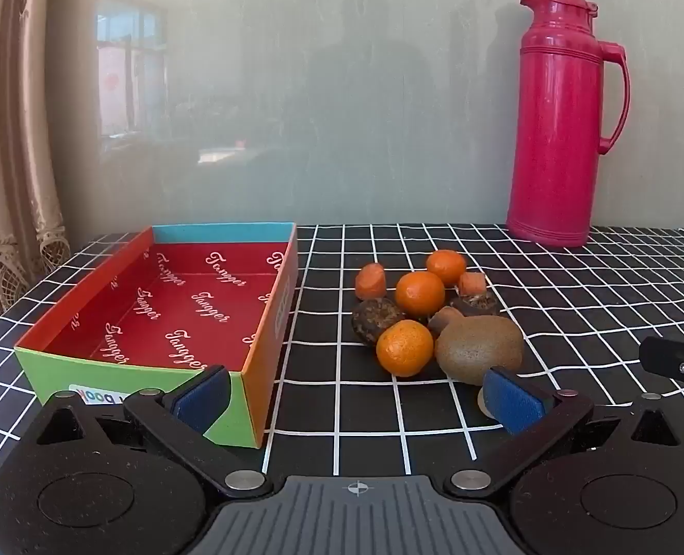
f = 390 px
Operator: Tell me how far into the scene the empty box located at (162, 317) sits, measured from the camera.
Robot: roughly 12.8 in
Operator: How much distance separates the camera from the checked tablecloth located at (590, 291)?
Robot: roughly 14.4 in
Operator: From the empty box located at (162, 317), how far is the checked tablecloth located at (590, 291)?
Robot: roughly 17.4 in
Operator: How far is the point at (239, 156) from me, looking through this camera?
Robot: roughly 22.2 in
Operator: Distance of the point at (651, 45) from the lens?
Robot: roughly 17.4 in
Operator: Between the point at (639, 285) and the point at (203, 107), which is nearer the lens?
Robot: the point at (639, 285)
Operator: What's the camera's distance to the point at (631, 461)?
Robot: roughly 2.1 in
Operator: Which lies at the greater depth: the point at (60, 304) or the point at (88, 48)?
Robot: the point at (88, 48)
